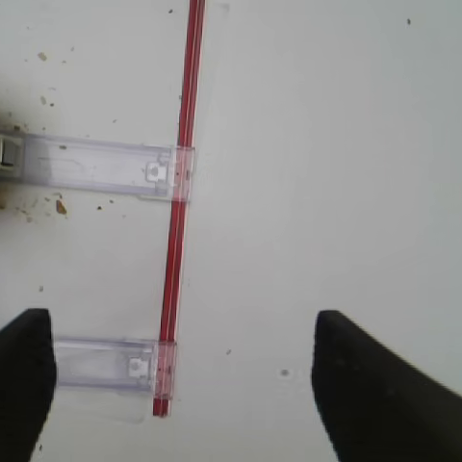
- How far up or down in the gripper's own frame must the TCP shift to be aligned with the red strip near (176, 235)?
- Move the gripper 0.058 m down.
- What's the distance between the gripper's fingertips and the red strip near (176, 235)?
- 0.208 m away.
